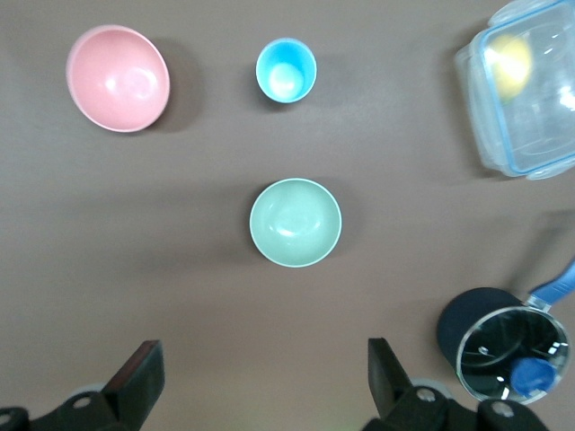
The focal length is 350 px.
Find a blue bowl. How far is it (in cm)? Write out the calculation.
Pixel: (286, 67)
Edges: (286, 38), (286, 102)
Size in the image = 102 - 38 = 64 px
Physical size ≈ 8.7 cm
Distance from the camera = focal length * physical size / size in the image = 350 * 8.7 / 64 = 47.6 cm
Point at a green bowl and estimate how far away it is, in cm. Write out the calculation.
Pixel: (296, 215)
Edges: (250, 223), (341, 223)
Size in the image = 341 - 250 = 91 px
Physical size ≈ 13.9 cm
Distance from the camera = focal length * physical size / size in the image = 350 * 13.9 / 91 = 53.5 cm
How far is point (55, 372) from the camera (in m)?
0.611
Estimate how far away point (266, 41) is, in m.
0.502
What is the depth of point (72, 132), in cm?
52.6
